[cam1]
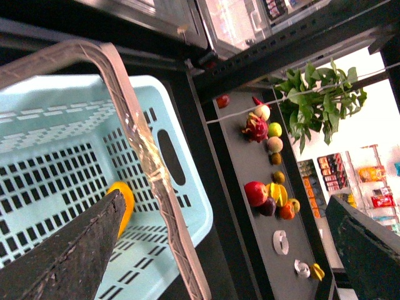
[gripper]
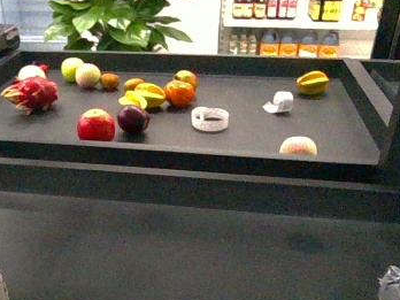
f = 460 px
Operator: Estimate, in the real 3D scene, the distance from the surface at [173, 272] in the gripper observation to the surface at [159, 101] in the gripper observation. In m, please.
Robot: Approximately 0.66 m.
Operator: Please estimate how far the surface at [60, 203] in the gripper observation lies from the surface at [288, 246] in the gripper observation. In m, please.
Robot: Approximately 0.44 m.
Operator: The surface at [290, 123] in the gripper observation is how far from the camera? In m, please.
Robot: Approximately 1.23 m.
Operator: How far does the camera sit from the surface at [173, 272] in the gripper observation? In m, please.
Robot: Approximately 0.72 m.
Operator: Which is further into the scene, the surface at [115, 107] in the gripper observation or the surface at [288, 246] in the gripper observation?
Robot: The surface at [115, 107] in the gripper observation.
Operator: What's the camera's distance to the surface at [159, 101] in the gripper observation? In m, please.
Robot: Approximately 1.29 m.
